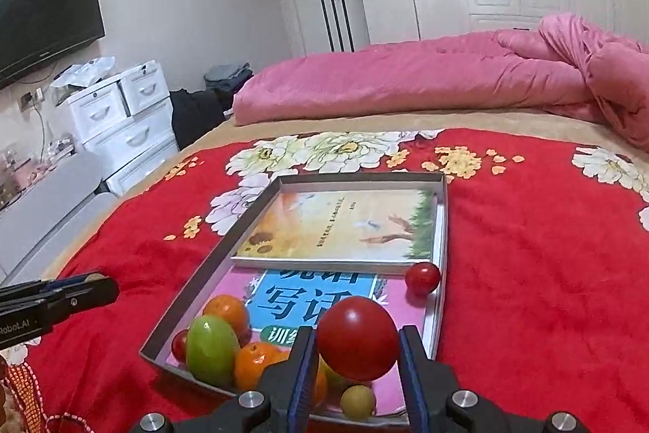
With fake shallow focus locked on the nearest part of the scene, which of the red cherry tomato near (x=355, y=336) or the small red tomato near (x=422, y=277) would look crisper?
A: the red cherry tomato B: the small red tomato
A
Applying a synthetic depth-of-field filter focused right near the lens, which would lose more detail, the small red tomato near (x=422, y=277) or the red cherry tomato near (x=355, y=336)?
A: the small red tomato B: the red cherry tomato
A
